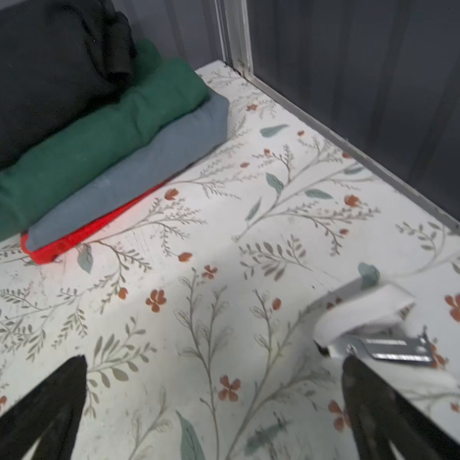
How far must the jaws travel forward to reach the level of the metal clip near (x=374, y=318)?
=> 3.9 cm.
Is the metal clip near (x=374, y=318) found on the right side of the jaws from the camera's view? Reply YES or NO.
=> YES.
